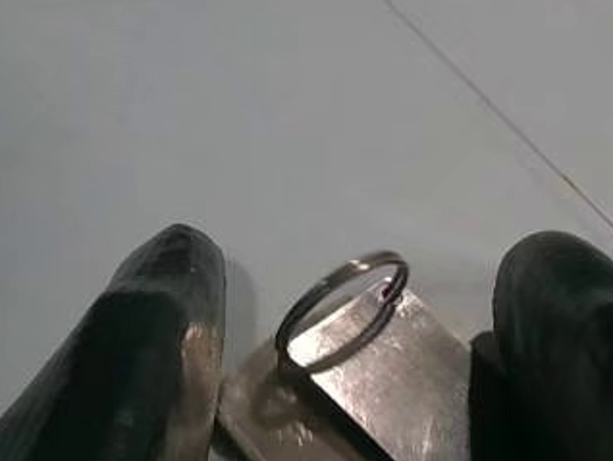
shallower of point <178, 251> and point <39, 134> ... Point <178, 251>
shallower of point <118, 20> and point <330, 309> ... Point <330, 309>
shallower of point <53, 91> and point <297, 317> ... Point <297, 317>
